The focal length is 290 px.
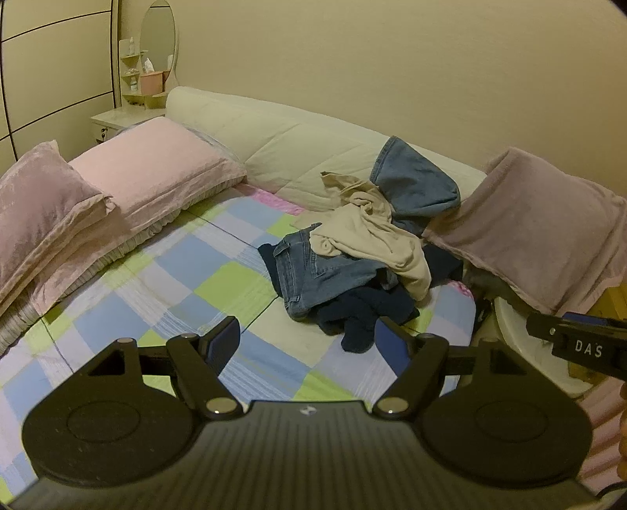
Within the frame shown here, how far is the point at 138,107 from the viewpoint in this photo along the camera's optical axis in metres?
1.370

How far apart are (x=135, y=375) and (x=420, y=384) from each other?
78 mm

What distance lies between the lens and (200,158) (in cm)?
81.0

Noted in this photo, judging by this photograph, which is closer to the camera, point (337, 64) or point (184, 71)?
point (337, 64)

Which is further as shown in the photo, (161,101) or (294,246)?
(161,101)

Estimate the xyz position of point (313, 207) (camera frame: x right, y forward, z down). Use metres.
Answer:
(0.015, 0.905, -0.148)

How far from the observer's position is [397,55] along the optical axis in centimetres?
74.8

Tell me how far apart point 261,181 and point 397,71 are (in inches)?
22.95

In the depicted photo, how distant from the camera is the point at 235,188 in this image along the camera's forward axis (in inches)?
38.58

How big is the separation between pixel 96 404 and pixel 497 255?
0.789 m

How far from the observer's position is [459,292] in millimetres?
715

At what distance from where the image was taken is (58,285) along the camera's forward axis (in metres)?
0.526

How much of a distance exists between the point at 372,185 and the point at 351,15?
0.608 metres

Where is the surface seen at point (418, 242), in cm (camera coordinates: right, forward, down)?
(25.5, 65.8, -3.2)

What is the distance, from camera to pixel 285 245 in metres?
0.707

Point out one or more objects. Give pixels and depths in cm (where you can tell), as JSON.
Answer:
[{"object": "mirror", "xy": [156, 42]}, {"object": "bed", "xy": [164, 283], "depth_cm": 66.4}, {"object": "headboard", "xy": [297, 144], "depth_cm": 87.2}]

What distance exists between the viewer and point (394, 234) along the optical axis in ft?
2.194

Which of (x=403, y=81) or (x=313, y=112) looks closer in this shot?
(x=403, y=81)
